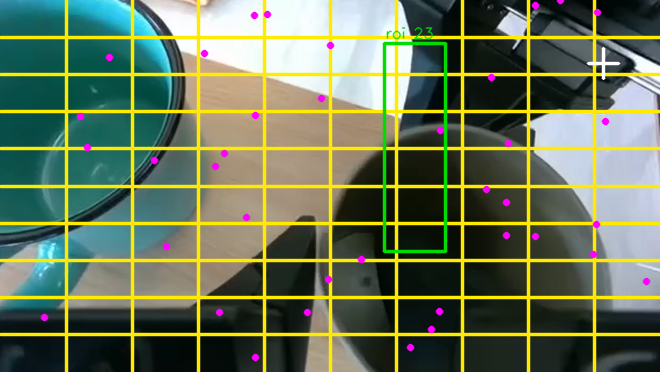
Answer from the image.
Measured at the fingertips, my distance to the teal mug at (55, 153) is 19.4 cm.
